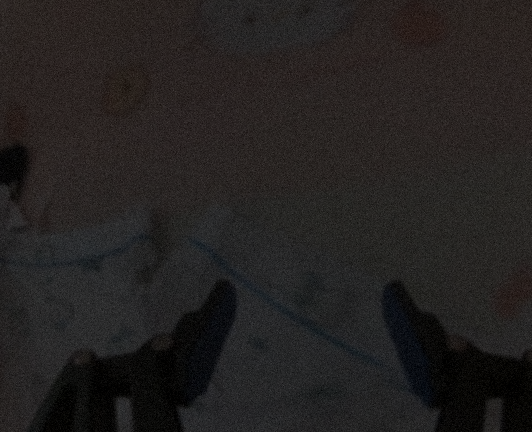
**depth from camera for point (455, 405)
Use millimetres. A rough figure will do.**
45 millimeters, roughly.

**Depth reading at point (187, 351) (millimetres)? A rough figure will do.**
About 77 millimeters.

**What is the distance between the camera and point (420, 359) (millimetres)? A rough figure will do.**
Depth: 68 millimeters.

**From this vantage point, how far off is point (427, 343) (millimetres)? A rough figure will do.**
Looks like 71 millimeters.

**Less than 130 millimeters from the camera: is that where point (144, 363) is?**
yes

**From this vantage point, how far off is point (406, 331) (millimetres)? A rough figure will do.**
Roughly 83 millimeters from the viewpoint.

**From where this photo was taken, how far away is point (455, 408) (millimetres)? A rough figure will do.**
44 millimeters or so.

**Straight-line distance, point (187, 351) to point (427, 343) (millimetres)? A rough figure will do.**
That's roughly 71 millimeters.

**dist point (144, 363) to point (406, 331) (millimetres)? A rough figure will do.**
I'd say 83 millimeters.

